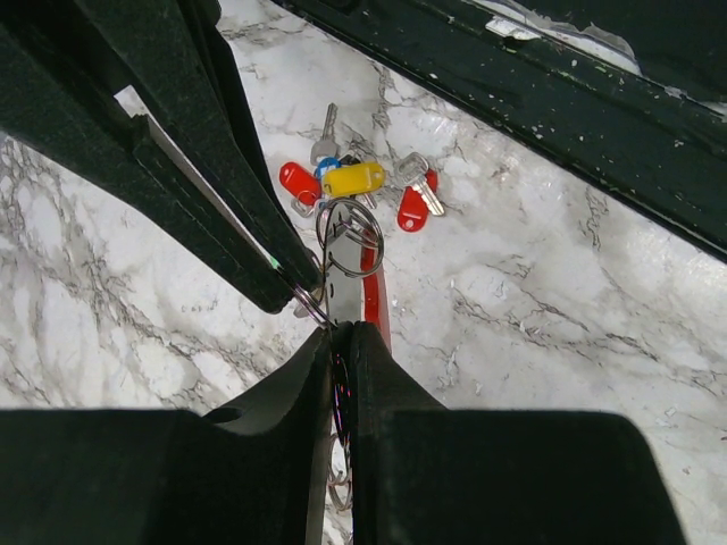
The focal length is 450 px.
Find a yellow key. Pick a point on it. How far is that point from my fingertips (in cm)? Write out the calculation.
Where the fingertips would meet: at (346, 334), depth ≈ 14.9 cm
Yellow key: at (365, 176), depth ≈ 33.9 cm
Forward = object depth − fingertip depth = 33.9 − 14.9 = 19.0 cm
Right of the fingertips ≈ 0.5 cm
Down from the fingertips ≈ -9.6 cm
Straight-line distance = √(forward² + right² + down²) = √(19.0² + 0.5² + (-9.6)²) = 21.3 cm
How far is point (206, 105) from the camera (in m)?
0.082
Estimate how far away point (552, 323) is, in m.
0.287
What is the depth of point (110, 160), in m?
0.081
